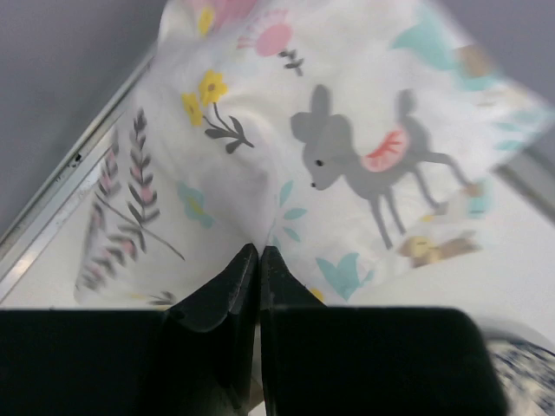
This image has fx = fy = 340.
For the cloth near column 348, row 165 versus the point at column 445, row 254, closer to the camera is the cloth near column 348, row 165.
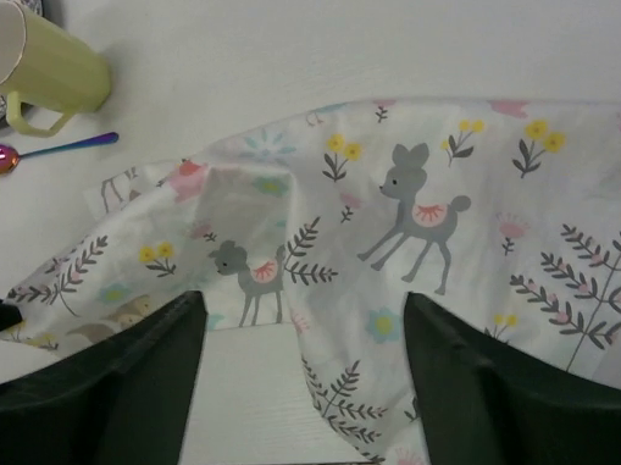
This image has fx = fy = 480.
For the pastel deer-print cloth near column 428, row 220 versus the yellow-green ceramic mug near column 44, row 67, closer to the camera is the pastel deer-print cloth.
